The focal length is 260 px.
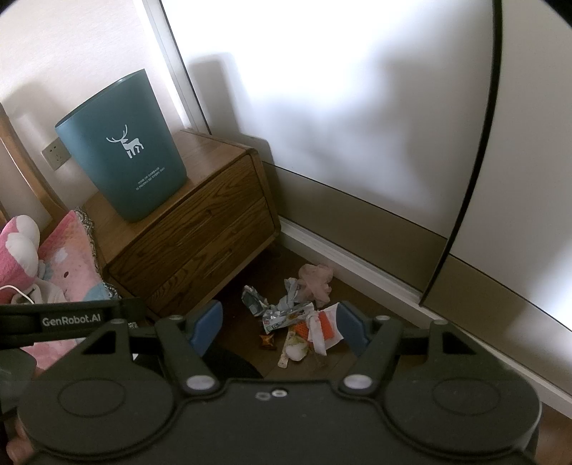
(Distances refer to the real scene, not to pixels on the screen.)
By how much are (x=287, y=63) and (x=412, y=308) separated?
63.0cm

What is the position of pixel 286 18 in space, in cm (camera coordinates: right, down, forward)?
(-0.2, -39.0, 34.9)

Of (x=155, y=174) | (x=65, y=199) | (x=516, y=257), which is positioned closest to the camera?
(x=516, y=257)

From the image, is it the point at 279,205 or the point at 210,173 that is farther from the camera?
the point at 279,205

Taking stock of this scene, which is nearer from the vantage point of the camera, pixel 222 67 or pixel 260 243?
pixel 222 67

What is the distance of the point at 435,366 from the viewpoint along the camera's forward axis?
0.194 feet

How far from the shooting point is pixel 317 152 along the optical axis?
561 millimetres

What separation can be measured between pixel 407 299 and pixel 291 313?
0.309 meters

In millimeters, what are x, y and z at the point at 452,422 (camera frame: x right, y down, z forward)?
(33, 36, 38)

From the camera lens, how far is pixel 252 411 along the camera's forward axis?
0.156 feet

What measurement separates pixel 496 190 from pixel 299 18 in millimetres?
411

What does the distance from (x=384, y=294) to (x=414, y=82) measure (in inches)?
20.87

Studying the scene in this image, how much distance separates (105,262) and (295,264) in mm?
578

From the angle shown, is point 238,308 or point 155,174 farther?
point 238,308

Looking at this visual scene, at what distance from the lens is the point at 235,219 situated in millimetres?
686

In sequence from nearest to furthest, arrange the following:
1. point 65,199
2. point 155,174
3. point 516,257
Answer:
1. point 516,257
2. point 155,174
3. point 65,199

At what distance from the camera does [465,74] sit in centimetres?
23.6

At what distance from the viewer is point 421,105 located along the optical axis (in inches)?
12.66

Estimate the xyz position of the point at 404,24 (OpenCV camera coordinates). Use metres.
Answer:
(0.155, -0.287, 0.243)

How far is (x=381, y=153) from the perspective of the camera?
44.5 centimetres

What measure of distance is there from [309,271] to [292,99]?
45.6 cm

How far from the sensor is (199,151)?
64.5 centimetres

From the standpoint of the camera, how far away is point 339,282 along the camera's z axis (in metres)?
0.802
